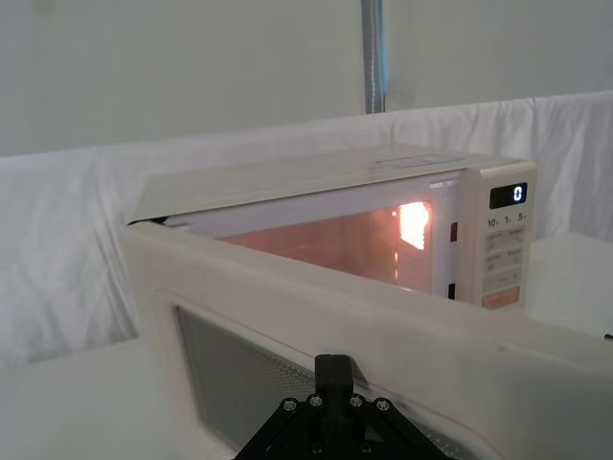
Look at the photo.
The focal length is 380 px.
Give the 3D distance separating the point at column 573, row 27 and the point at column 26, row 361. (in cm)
~155.1 cm
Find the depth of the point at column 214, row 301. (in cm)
23.4 cm or so.
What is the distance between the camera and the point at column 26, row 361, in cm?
Depth: 63.0 cm.
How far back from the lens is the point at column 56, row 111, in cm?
I'd say 77.6 cm.
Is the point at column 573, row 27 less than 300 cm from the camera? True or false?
True.
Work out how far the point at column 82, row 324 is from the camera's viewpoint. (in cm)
Its depth is about 64.5 cm.
